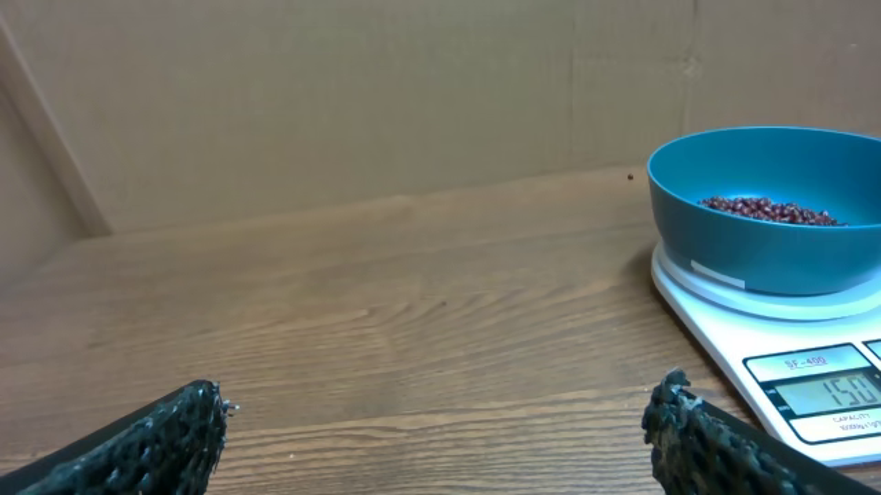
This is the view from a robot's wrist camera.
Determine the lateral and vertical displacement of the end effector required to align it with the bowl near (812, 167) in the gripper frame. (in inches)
Right 11.4 inches, then down 1.0 inches.

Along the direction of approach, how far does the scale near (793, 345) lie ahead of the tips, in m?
0.148 metres.

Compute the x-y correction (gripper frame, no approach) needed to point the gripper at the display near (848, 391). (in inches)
Right 8.8 inches, then down 4.2 inches.

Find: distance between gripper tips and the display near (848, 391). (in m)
0.274 metres.

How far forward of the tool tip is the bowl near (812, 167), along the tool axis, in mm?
274 millimetres.

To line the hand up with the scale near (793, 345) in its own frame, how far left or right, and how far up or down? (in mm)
Right 214 millimetres, then down 101 millimetres.

